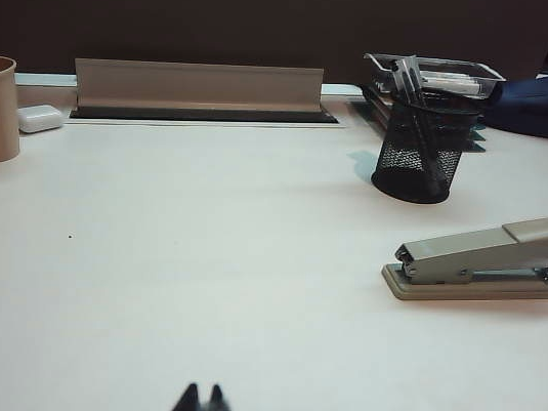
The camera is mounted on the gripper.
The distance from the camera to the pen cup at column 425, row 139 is 18.2 in.
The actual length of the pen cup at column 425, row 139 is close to 4.8 in.
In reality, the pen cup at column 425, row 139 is 3.0 in wide.
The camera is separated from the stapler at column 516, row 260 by 13.8 in.
